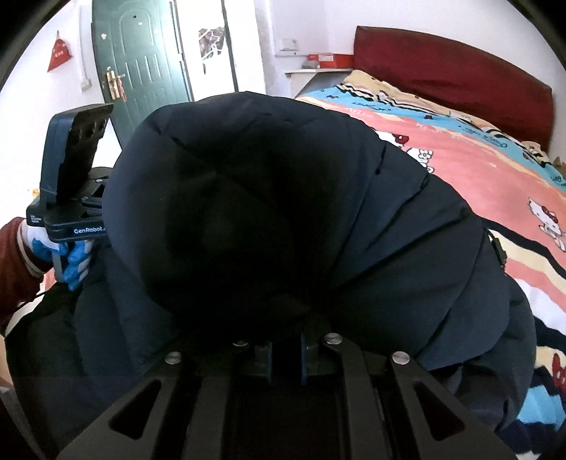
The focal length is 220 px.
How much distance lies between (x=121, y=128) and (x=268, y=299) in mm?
1902

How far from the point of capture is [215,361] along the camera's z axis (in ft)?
0.231

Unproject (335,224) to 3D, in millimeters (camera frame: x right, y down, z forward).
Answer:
(27, -10, 121)

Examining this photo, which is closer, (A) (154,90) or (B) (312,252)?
(B) (312,252)

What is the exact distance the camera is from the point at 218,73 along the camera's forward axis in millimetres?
1600

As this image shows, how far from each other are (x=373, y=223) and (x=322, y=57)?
1.507m

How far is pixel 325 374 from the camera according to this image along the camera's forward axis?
6.8cm

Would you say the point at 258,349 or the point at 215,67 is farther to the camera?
the point at 215,67

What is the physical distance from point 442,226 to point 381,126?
1.910 feet

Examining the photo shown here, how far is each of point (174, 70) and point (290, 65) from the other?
103.3cm

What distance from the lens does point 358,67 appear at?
104.9cm

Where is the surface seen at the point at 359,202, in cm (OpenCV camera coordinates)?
(4.3, -2.3, 12.4)

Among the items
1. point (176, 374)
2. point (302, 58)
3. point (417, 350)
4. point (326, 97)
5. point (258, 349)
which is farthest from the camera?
point (302, 58)

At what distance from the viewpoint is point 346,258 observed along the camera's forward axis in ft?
0.401

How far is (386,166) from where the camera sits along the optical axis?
0.432ft

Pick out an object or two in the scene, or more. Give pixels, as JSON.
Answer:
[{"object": "dark puffy jacket", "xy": [283, 219]}]

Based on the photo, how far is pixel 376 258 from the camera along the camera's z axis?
0.392ft

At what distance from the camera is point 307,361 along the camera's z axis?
7.4 centimetres
